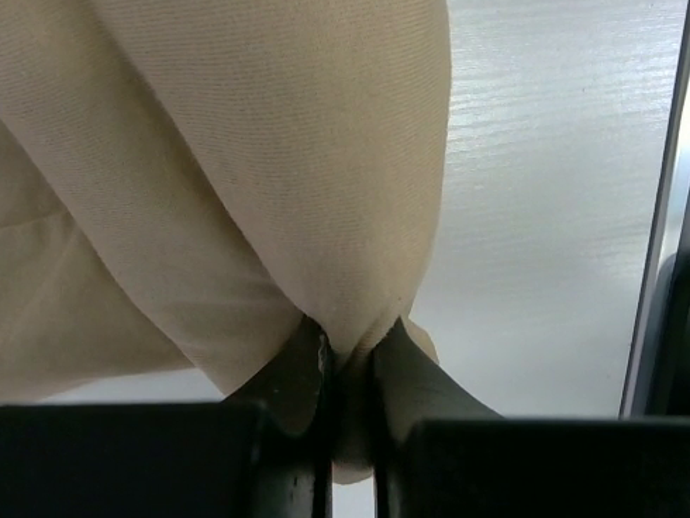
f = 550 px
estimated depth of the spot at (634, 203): 20 cm
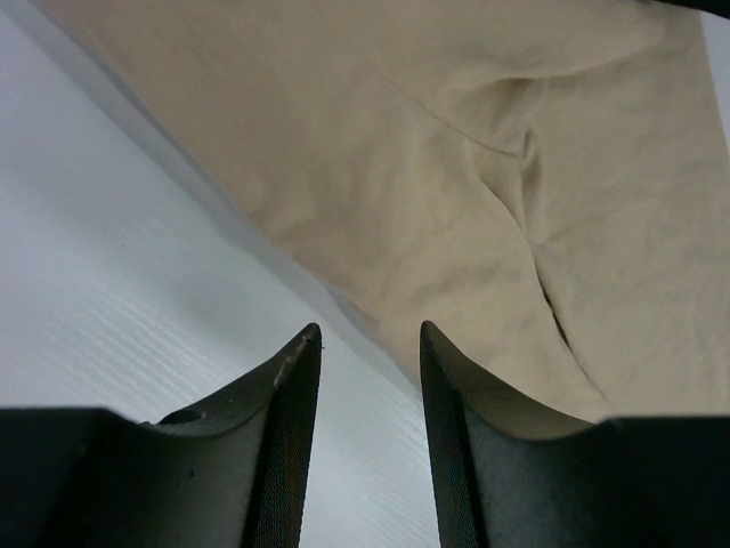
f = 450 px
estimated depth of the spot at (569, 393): 25 cm
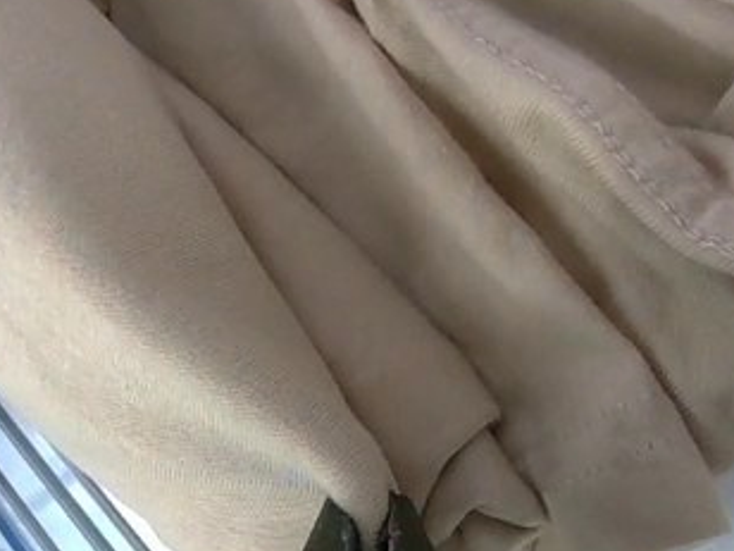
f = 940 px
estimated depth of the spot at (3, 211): 15 cm
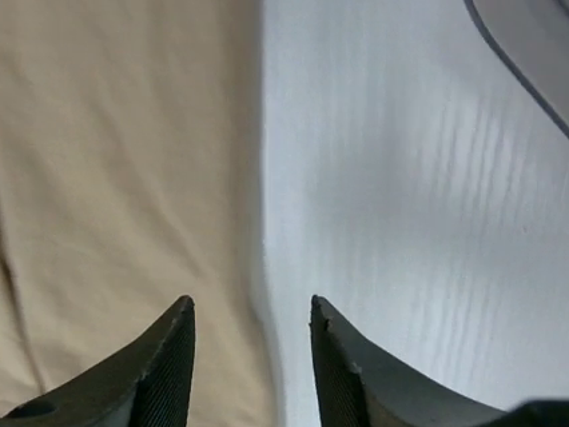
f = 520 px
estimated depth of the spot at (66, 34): 20 cm
